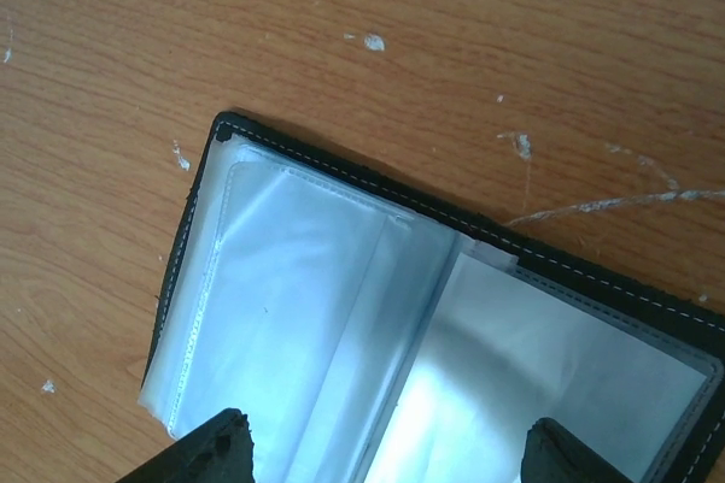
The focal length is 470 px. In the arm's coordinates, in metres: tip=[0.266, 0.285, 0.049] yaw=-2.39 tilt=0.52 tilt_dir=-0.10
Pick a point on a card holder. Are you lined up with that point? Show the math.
Card holder: pixel (363, 335)
Spot straight below the gripper: (432, 387)
Error right in the picture ≈ -0.018 m
Error up in the picture ≈ 0.013 m
Picture right, in the arm's axes = (cos(yaw), sin(yaw)) = (cos(-2.39), sin(-2.39)) = (-0.731, -0.683)
Picture up, in the arm's axes = (-sin(yaw), cos(yaw)) = (0.683, -0.731)
Move = error right × picture right + error up × picture up = -0.018 × (-0.731, -0.683) + 0.013 × (0.683, -0.731) = (0.022, 0.003) m
Goal = tip + move = (0.266, 0.285) + (0.022, 0.003) = (0.288, 0.288) m
Distance to move = √(0.022² + 0.003²) = 0.022 m
Lined up (within 0.02 m)? 0.022 ≥ 0.02, so no
